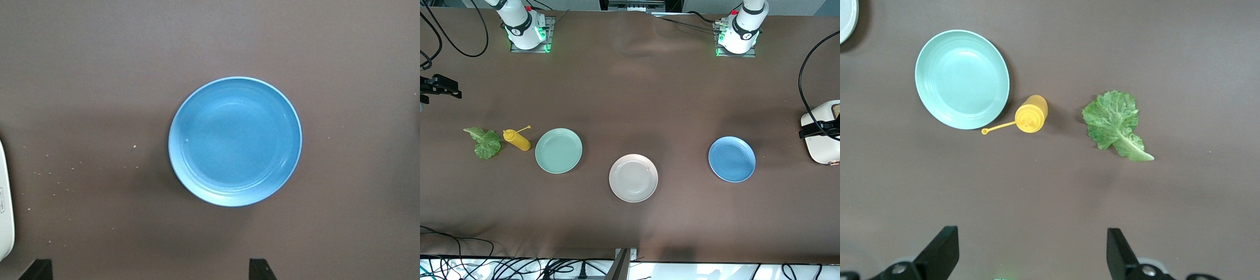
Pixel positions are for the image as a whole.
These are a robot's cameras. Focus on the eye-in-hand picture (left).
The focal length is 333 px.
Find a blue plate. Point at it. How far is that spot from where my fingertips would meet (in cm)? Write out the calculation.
Where the fingertips would meet: pixel (152, 264), depth ≈ 16.4 cm
Blue plate: pixel (235, 140), depth ≈ 51.1 cm
Ahead = object depth − fingertip depth = 51.1 − 16.4 = 34.7 cm
Right of the fingertips ≈ 10.5 cm
Down from the fingertips ≈ -6.0 cm
Distance = √(ahead² + right² + down²) = √(34.7² + 10.5² + (-6.0)²) = 36.7 cm
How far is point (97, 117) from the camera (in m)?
0.502
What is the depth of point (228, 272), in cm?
56.9
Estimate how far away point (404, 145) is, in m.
0.530
